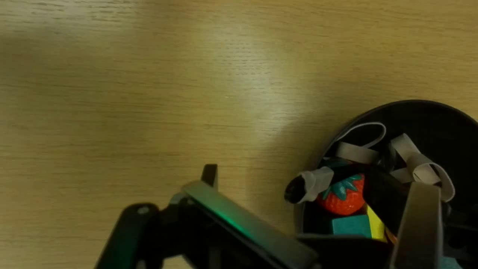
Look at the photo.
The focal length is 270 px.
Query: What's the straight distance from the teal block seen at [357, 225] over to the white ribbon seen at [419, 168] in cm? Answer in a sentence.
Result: The vector from the teal block seen at [357, 225] to the white ribbon seen at [419, 168] has a length of 7.4 centimeters.
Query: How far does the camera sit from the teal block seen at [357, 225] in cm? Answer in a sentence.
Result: From where the picture was taken, the teal block seen at [357, 225] is about 21.9 centimeters away.
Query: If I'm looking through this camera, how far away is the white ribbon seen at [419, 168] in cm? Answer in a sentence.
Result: The depth at the white ribbon seen at [419, 168] is 23.2 centimeters.
